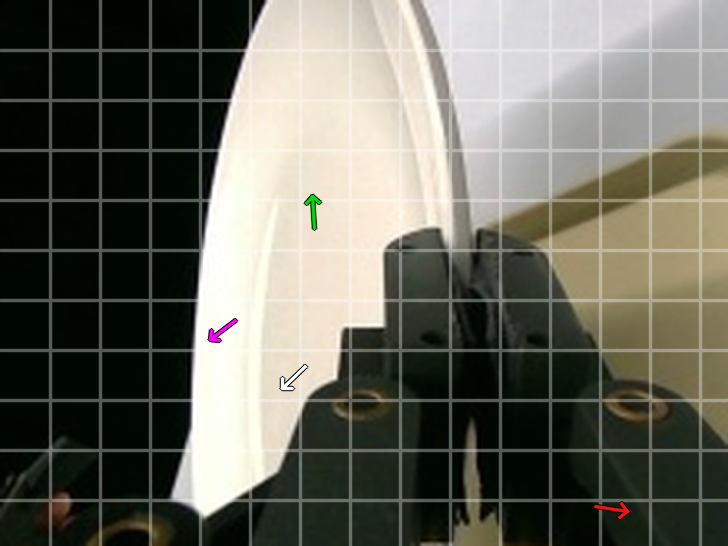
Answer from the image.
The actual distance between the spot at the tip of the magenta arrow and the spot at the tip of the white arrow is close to 1.8 inches.
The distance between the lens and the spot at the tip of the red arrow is 2.2 inches.
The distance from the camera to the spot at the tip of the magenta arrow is 10.4 inches.
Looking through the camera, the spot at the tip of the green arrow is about 8.7 inches away.
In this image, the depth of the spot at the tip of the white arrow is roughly 9.1 inches.
